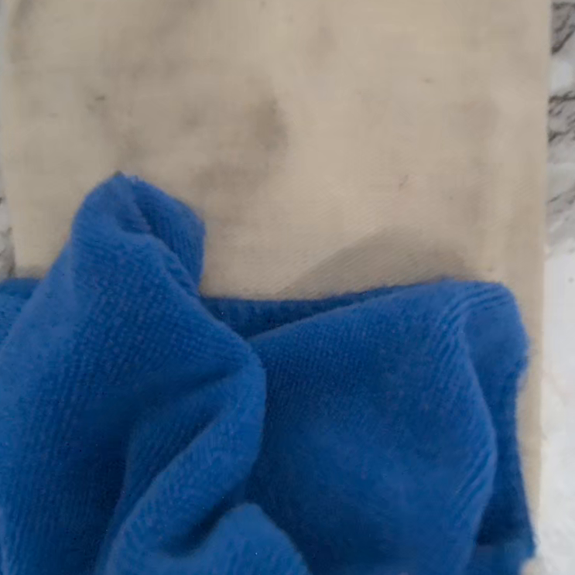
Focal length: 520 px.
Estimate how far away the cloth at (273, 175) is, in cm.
13.0
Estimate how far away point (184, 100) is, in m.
0.12
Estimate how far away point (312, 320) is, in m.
0.12
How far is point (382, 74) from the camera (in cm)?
12.5
